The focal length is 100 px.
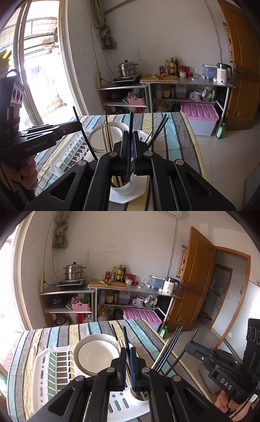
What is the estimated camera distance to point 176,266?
1425mm

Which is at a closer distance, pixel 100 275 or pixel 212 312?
pixel 100 275

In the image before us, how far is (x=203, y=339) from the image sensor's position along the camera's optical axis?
71.38 inches

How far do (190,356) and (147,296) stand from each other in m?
1.225

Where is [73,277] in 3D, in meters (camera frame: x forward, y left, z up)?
(0.951, 0.657, 0.556)

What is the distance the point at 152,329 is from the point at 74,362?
42.7cm

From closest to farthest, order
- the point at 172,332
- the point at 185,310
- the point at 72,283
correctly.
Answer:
the point at 72,283, the point at 185,310, the point at 172,332

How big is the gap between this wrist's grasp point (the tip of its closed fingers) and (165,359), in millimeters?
128

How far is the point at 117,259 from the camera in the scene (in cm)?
121.9

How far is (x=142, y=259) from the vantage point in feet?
4.171

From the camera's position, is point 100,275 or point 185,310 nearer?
point 100,275

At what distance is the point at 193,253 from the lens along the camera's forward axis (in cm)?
94.5

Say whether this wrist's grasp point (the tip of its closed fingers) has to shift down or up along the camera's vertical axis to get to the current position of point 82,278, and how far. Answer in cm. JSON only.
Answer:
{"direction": "up", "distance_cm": 61.1}

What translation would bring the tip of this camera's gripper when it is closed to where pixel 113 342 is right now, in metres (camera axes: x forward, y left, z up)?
(0.171, 0.047, -0.022)

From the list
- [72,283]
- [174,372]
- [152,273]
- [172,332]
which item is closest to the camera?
[174,372]

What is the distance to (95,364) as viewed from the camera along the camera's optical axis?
257mm

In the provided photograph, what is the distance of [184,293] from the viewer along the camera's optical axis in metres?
1.329

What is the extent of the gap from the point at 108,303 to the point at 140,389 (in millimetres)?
1451

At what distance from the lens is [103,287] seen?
989 mm

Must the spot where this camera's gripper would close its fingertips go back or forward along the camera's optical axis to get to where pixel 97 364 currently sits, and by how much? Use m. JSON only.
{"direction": "forward", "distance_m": 0.126}

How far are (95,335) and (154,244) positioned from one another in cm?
161.0

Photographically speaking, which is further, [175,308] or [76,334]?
[175,308]

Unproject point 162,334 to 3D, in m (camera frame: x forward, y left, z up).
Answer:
(1.546, -0.545, -0.166)

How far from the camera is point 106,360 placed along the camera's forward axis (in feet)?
0.924

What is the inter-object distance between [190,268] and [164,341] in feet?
4.376

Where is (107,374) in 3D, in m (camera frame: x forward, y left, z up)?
(0.073, 0.018, -0.041)

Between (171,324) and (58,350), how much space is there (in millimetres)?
1708
